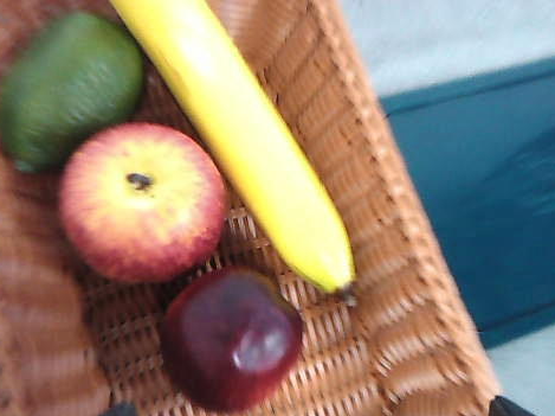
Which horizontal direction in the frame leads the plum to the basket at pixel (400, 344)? Right.
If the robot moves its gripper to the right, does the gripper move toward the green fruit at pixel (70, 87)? No.
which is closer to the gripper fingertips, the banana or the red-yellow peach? The red-yellow peach.
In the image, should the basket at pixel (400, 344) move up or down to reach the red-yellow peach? Up.
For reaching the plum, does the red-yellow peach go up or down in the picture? Down.
